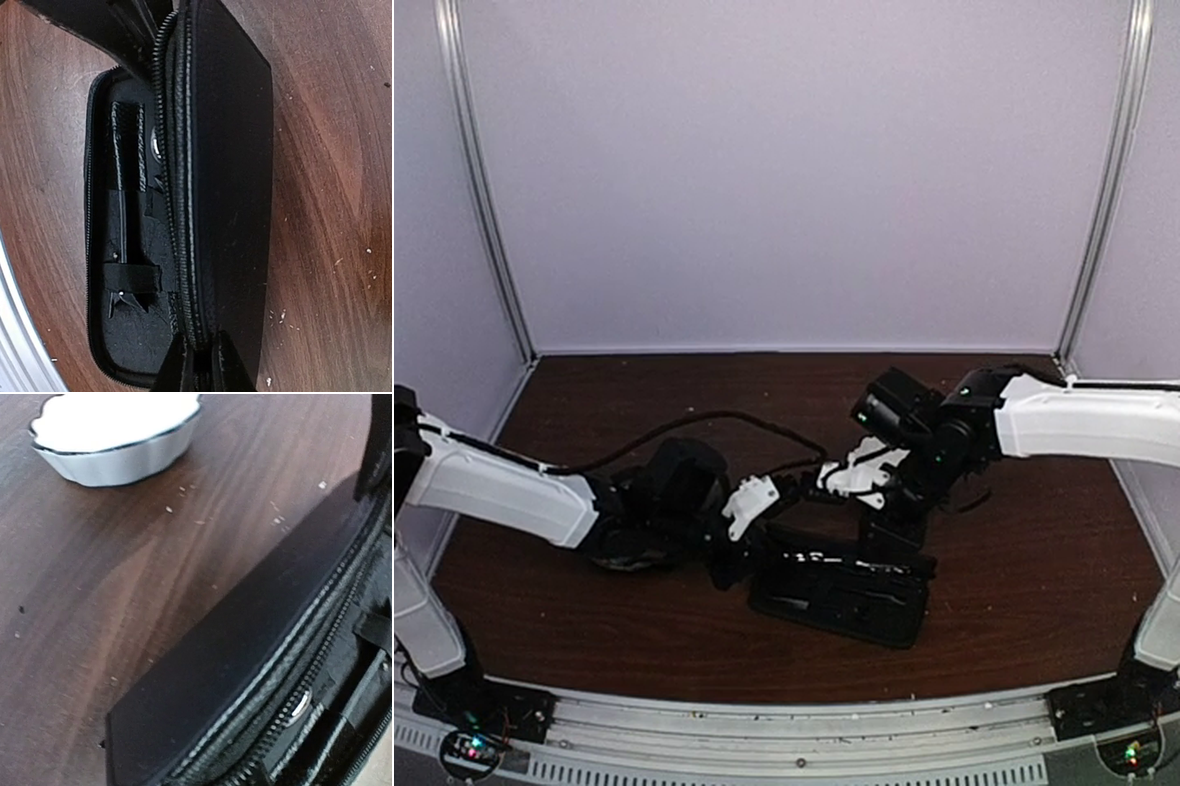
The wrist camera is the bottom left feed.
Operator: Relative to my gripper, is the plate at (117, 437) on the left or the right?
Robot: left
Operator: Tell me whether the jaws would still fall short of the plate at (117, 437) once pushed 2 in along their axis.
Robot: yes
